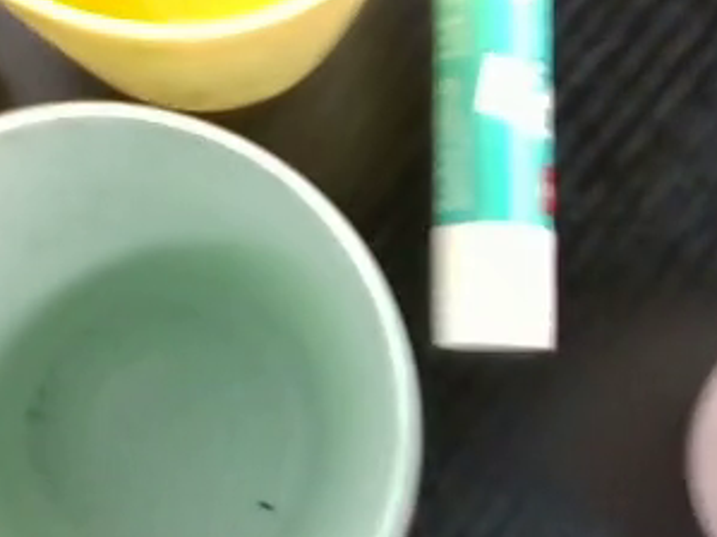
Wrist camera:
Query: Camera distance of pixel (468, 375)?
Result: 273 millimetres
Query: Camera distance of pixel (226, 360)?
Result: 248 millimetres
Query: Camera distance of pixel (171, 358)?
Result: 248 millimetres
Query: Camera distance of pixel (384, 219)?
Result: 268 millimetres
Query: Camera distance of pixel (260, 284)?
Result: 218 millimetres
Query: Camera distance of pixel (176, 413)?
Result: 248 millimetres
